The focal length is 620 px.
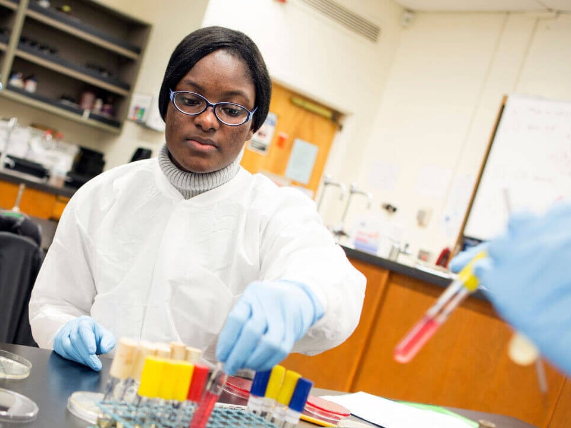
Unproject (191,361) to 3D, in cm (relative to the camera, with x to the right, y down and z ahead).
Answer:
(-13, 20, 84)

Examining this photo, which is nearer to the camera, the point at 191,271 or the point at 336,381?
the point at 191,271

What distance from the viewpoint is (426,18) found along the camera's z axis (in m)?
5.12

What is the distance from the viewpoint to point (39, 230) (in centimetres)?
202

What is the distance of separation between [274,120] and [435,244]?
5.01 feet

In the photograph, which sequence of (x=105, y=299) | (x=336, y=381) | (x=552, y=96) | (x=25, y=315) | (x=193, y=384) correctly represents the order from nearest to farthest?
(x=193, y=384) → (x=105, y=299) → (x=25, y=315) → (x=336, y=381) → (x=552, y=96)

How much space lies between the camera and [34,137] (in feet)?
15.5

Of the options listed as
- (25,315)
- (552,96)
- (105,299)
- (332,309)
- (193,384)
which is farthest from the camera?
(552,96)

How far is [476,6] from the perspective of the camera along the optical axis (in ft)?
15.3

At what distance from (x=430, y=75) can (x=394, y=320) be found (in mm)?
2745

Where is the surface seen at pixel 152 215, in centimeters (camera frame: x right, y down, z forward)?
(-30, 0, 137)

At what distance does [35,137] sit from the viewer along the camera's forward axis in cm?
473

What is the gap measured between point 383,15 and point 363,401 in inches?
169

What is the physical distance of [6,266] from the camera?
180 cm

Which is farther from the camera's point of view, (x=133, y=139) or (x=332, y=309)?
(x=133, y=139)

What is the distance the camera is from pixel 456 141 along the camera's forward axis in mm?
4695

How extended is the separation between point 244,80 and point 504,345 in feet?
6.09

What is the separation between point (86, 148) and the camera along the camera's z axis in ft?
16.5

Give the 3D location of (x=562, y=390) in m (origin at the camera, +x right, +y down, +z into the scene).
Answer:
(1.13, 0.72, 2.54)

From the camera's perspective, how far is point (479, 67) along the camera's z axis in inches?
185

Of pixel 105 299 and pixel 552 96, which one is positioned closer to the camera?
pixel 105 299

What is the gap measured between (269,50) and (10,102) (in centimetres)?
208

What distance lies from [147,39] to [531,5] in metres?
2.88
